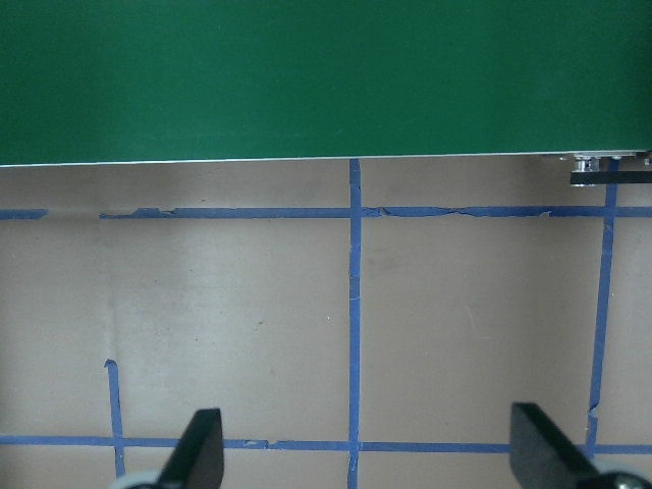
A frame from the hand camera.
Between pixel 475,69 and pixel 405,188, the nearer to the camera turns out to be pixel 475,69.
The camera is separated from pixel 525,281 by 45 cm.
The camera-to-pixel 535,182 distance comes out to 44 cm.
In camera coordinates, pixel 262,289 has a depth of 47 cm.
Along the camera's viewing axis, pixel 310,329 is 47 cm out.
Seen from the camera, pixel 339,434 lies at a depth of 48 cm.
